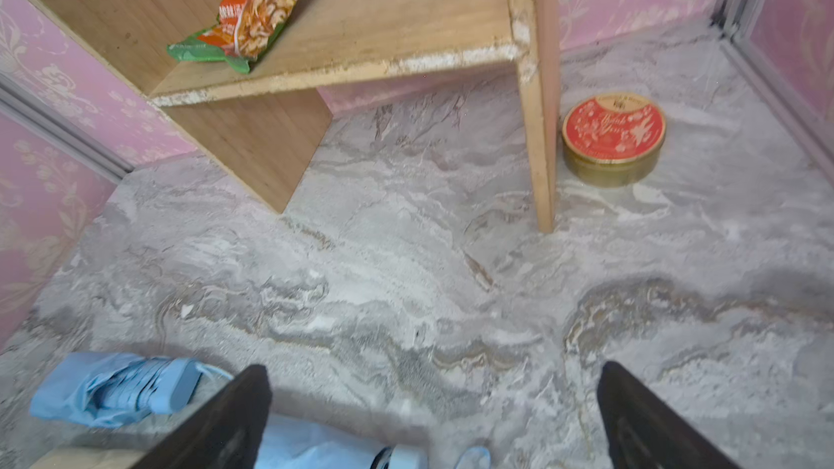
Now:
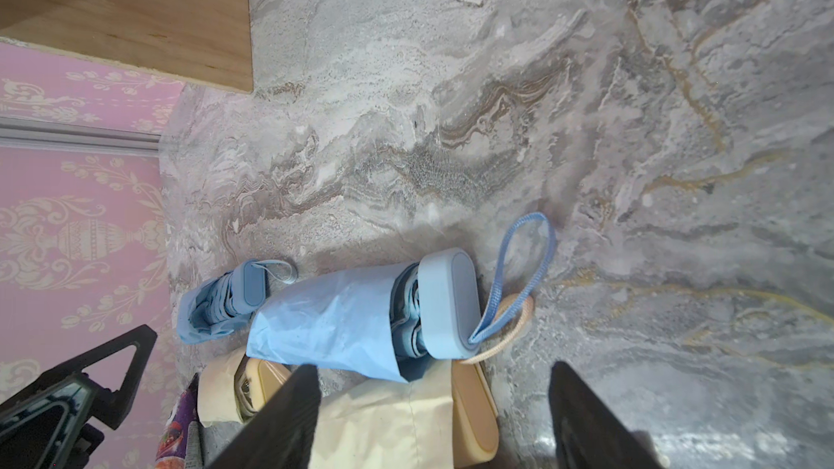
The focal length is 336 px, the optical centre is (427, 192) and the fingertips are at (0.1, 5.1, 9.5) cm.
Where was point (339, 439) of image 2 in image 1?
out of view
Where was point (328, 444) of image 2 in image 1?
out of view
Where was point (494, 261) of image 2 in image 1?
out of view
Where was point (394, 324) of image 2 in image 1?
out of view
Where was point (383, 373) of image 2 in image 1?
out of view
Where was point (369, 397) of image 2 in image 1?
out of view
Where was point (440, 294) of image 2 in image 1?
out of view
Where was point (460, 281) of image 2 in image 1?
out of view
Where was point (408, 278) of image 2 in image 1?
[381, 458]
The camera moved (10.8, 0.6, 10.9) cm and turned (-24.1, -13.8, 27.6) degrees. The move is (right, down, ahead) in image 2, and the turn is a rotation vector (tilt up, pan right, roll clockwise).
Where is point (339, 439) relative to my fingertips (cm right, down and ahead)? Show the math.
In image 1: out of view, so can't triangulate
Estimated depth: about 21.6 cm
Right of the camera: about -5.7 cm
Down from the camera: about 14.9 cm
Offset = (right, down, depth) - fingertips = (-5.7, 14.9, 21.6) - (0.1, 5.1, 9.5) = (-5.8, 9.8, 12.1) cm
Would closing now pinch that exact spot? no
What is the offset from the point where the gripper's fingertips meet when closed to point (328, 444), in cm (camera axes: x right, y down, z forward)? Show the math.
In image 1: out of view, so can't triangulate
Estimated depth: about 22.2 cm
Right of the camera: about -6.5 cm
Down from the camera: about 15.6 cm
Offset = (right, down, depth) - fingertips = (-6.5, 15.6, 22.2) - (0.1, 5.1, 9.5) = (-6.6, 10.5, 12.7) cm
Would closing now pinch that exact spot? no
